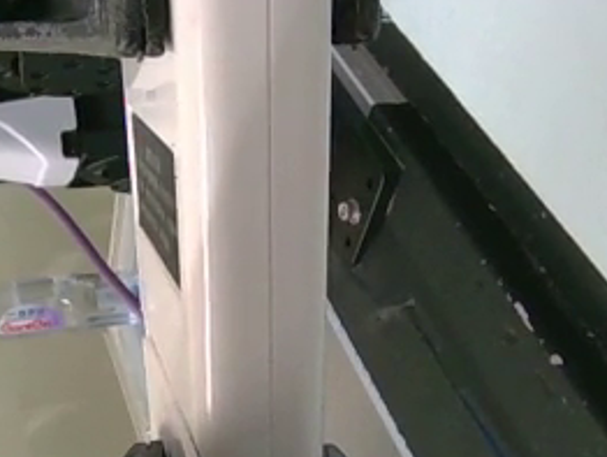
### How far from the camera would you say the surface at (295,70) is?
Around 0.097 metres.

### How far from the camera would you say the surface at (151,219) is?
Around 0.125 metres.

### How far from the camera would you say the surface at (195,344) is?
Around 0.104 metres.

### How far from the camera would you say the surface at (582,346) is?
Around 0.366 metres.

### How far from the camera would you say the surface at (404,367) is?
Around 0.468 metres.

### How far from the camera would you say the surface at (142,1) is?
Around 0.095 metres.

